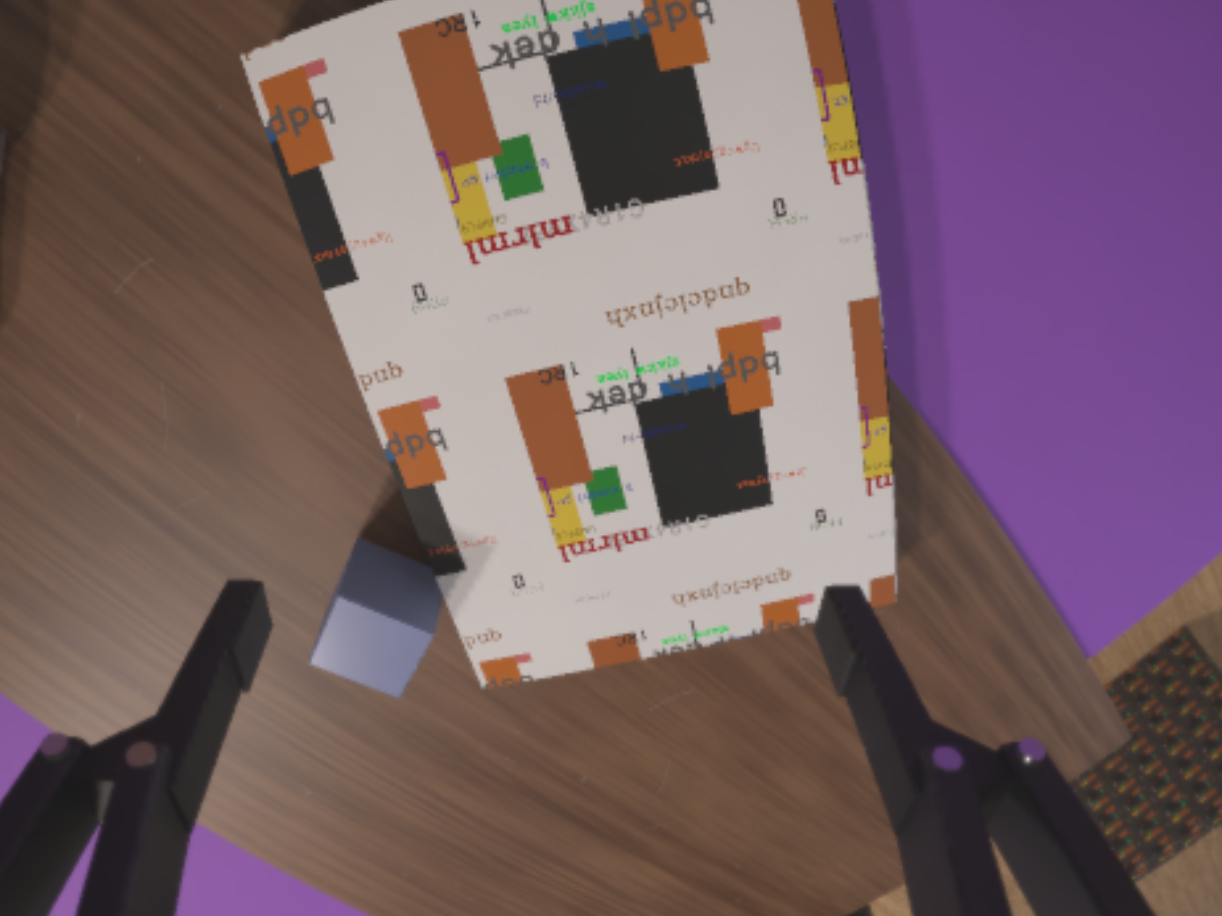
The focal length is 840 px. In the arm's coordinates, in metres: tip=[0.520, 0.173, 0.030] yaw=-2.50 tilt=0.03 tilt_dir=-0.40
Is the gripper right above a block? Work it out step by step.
Block: pixel (378, 619)
Where the gripper would land: (548, 386)
Offset right in the image: about -0.052 m
Offset up in the image: about -0.071 m
Image right, in the arm's axes = (cos(yaw), sin(yaw)) = (cos(-2.50), sin(-2.50)) = (-0.801, -0.598)
Image up, in the arm's axes = (-sin(yaw), cos(yaw)) = (0.598, -0.801)
Move = offset right * image right + offset up * image up = -0.052 * (-0.801, -0.598) + (-0.071) * (0.598, -0.801) = (-0.001, 0.088) m
Goal = tip + move = (0.520, 0.173) + (-0.001, 0.088) = (0.519, 0.261) m
Distance to move = sqrt((-0.001)^2 + 0.088^2) = 0.088 m
Lined up (within 0.02 m)? 0.088 >= 0.02, so no
